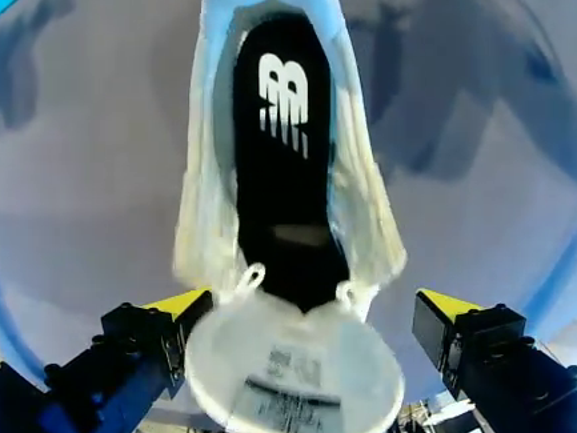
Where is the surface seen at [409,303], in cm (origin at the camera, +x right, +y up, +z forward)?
(12.4, -9.3, 26.4)

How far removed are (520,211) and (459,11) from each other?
0.22m

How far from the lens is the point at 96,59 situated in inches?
6.20

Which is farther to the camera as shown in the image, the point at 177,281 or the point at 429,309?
the point at 177,281

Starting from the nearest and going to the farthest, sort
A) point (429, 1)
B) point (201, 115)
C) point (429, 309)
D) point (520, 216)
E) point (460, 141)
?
1. point (429, 309)
2. point (201, 115)
3. point (429, 1)
4. point (460, 141)
5. point (520, 216)

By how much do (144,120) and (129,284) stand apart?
0.509ft

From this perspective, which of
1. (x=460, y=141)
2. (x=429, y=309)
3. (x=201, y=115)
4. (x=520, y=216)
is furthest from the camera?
(x=520, y=216)

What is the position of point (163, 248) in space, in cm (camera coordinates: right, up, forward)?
(-10.8, -2.9, 22.3)

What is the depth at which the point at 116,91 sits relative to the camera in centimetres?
17.0

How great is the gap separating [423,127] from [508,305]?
0.993 feet

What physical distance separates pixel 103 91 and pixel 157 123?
0.194 ft

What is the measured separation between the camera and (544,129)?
0.640 feet

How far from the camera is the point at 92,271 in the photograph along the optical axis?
231 mm

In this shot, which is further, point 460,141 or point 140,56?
point 460,141

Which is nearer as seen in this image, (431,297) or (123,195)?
(431,297)

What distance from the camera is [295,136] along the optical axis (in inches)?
6.00

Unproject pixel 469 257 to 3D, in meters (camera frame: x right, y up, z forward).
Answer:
(0.188, -0.048, 0.248)

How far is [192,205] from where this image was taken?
0.370 ft

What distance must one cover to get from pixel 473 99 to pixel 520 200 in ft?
0.44

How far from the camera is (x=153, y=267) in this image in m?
0.23

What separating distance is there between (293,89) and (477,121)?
16.9 cm

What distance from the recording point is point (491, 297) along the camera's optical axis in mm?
279

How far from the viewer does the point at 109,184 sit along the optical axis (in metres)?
0.20
